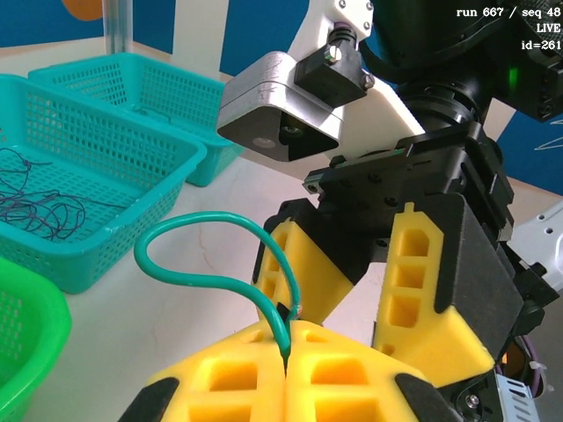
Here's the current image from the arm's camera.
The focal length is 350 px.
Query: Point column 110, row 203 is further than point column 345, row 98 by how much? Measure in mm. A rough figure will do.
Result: Around 364 mm.
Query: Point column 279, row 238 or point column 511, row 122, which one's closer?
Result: Point column 279, row 238.
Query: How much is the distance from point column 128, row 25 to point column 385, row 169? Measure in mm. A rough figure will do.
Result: Around 768 mm.
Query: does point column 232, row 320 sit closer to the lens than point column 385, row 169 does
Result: No.
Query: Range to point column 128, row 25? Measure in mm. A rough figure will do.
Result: Around 713 mm.
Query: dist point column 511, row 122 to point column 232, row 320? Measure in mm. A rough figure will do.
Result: Around 555 mm.
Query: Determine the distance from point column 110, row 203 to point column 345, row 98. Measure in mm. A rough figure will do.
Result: Around 451 mm.
